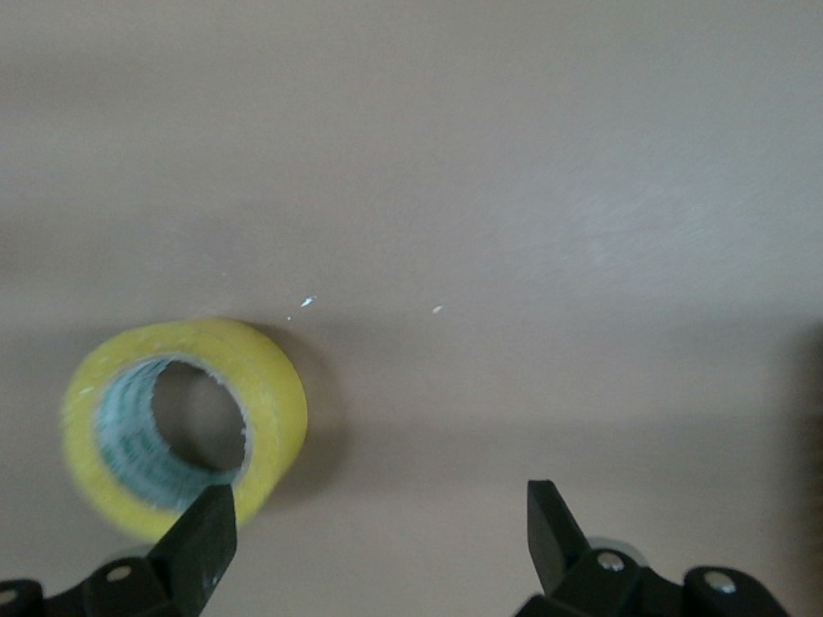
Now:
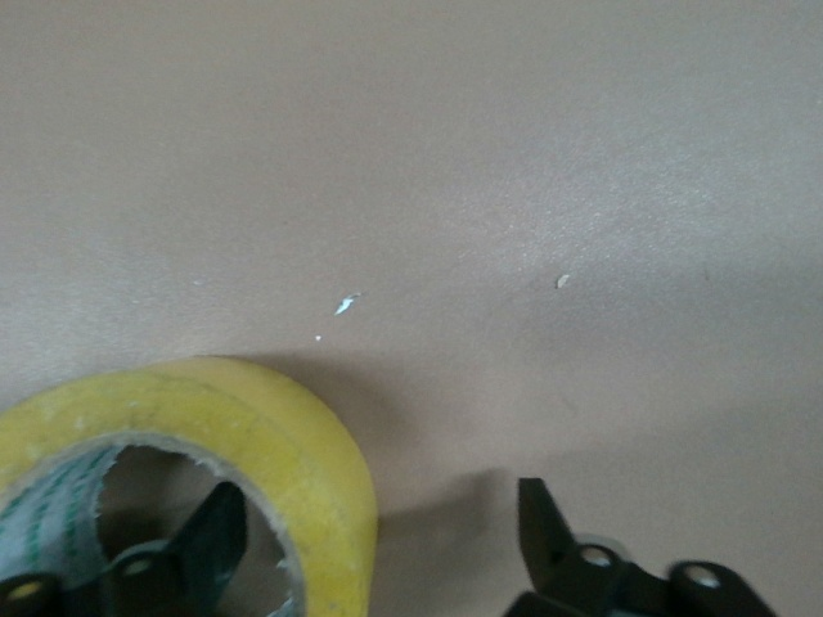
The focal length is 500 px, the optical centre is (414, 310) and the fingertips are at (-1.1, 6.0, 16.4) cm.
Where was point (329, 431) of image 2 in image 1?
[284, 372]
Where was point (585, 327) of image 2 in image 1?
[445, 339]
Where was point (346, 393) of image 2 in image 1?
[300, 353]
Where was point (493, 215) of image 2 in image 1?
[402, 263]
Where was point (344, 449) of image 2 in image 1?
[290, 383]
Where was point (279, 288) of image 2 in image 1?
[271, 285]
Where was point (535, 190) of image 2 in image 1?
[430, 253]
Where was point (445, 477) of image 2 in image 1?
[348, 412]
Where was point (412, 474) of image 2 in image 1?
[330, 407]
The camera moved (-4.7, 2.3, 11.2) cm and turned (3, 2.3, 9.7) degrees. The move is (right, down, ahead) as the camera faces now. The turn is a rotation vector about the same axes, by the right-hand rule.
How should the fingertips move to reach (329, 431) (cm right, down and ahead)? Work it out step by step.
Same point in image 1: (284, 372)
Lens distortion: small
Without the rotation = (284, 372) rotated by (-3, -2.3, -9.7) degrees = (276, 423)
Parallax in x = 276 - 329 = -53 px
Pixels from centre = 276 - 414 = -138 px
Depth = (focal length × move right - pixels from centre × move ahead) / parallax = (500 × (-4.7) - (-138) × 11.2) / (-53) = (-2350 - (-1545.6)) / (-53) = -804.4 / (-53) = 15.2 cm
Right of the camera = (x - centre x) × depth / focal length = (329 - 414) × 15.2 / 500 = -2.6 cm
Down from the camera = (y - centre y) × depth / focal length = (431 - 310) × 15.2 / 500 = 3.7 cm
Offset = (right, down, depth) - fingertips = (-2.6, 3.7, 15.2) - (-1.1, 6.0, 16.4) = (-1.5, -2.3, -1.2) cm
Between the fingers? no
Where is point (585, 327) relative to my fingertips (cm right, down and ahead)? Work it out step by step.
Same point in image 1: (445, 339)
Lens distortion: small
Without the rotation = (445, 339) rotated by (-3, -2.3, -9.7) degrees = (432, 361)
Parallax in x = 432 - 585 = -153 px
Pixels from centre = 432 - 414 = 18 px
Depth = (focal length × move right - pixels from centre × move ahead) / parallax = (500 × (-4.7) - 18 × 11.2) / (-153) = (-2350 - 201.6) / (-153) = -2551.6 / (-153) = 16.7 cm
Right of the camera = (x - centre x) × depth / focal length = (585 - 414) × 16.7 / 500 = 5.7 cm
Down from the camera = (y - centre y) × depth / focal length = (327 - 310) × 16.7 / 500 = 0.6 cm
Offset = (right, down, depth) - fingertips = (5.7, 0.6, 16.7) - (-1.1, 6.0, 16.4) = (6.8, -5.4, 0.3) cm
Between the fingers? no
